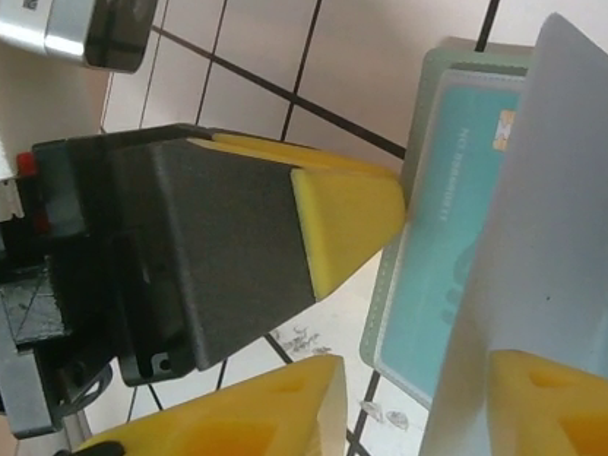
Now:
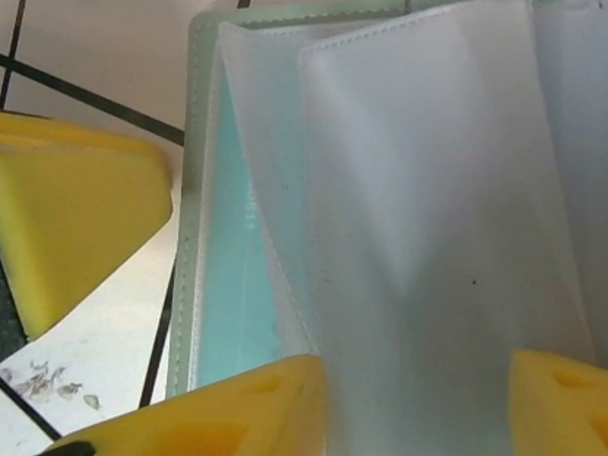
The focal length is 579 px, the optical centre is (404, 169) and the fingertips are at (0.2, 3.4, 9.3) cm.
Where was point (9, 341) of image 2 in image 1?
[305, 299]
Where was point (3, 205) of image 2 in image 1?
[308, 208]
